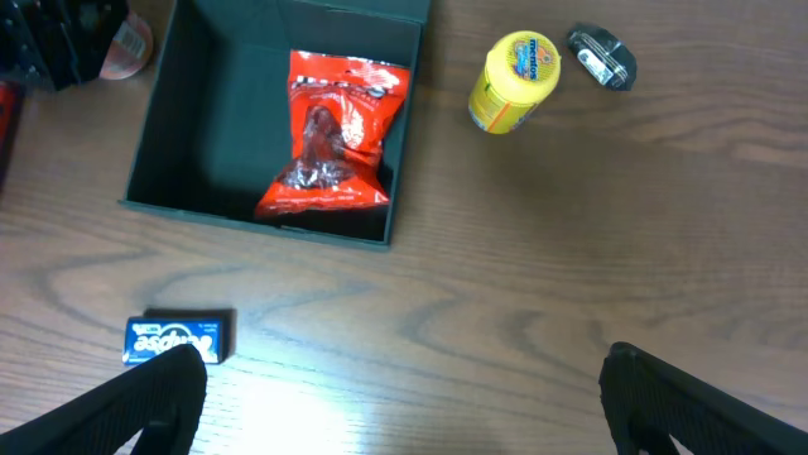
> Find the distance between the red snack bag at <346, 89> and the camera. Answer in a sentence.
The red snack bag at <346, 89> is at a depth of 0.350 m.
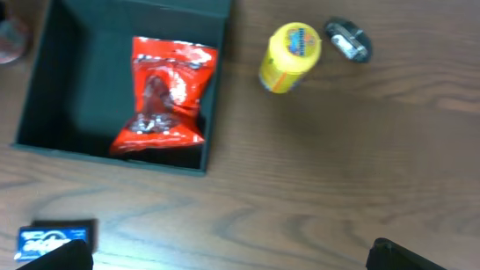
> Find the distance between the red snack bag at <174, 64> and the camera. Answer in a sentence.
The red snack bag at <174, 64> is at a depth of 0.351 m.
